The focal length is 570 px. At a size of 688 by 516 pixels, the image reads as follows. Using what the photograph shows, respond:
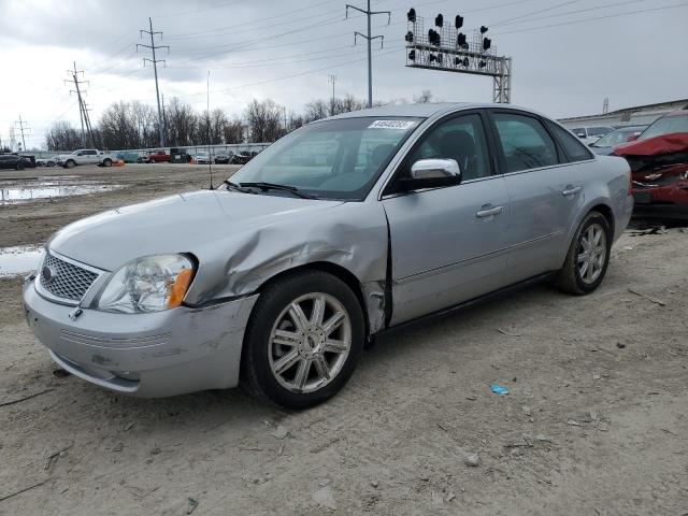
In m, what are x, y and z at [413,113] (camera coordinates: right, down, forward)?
(0.48, -1.00, 3.92)

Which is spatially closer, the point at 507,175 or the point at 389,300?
the point at 389,300

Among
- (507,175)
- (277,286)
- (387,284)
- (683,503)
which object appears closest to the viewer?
(683,503)

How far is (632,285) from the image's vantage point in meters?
5.25

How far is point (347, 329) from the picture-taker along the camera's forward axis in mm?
3152

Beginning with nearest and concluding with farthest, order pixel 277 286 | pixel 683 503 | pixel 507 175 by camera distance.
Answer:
pixel 683 503 < pixel 277 286 < pixel 507 175

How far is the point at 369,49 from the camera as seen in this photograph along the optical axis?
36.4 meters

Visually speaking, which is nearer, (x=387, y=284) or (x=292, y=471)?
(x=292, y=471)

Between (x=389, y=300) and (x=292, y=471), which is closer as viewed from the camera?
(x=292, y=471)

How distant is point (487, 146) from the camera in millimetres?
4070

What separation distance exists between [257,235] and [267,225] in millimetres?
110

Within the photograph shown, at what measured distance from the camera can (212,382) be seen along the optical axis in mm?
2746

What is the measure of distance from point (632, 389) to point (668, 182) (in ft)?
18.9

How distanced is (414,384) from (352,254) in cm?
89

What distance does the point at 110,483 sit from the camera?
8.21ft

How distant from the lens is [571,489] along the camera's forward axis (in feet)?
7.77

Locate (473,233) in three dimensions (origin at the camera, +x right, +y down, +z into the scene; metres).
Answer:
(0.86, -0.16, 3.75)

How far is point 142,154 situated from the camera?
70.1m

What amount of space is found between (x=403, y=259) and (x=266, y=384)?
1.11 meters

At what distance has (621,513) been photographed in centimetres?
223

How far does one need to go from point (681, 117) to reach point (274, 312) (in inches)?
341

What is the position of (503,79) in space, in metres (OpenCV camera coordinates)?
(13.24, -14.84, 47.03)

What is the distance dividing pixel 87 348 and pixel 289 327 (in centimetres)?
96
